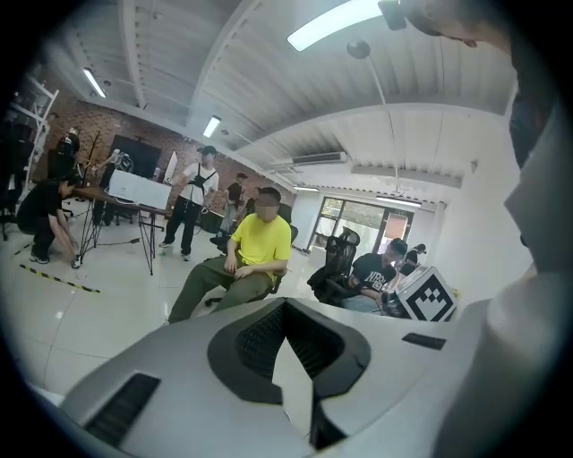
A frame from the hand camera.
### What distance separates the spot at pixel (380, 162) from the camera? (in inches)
That's 99.2 inches.

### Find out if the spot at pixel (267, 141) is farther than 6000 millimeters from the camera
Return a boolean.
false

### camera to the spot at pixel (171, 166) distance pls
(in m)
2.450 meters.

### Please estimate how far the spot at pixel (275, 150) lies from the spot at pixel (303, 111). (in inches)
About 73.8 inches.

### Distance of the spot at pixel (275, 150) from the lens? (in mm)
About 3647 millimeters.

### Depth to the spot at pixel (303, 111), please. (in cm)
189.6 centimeters from the camera.

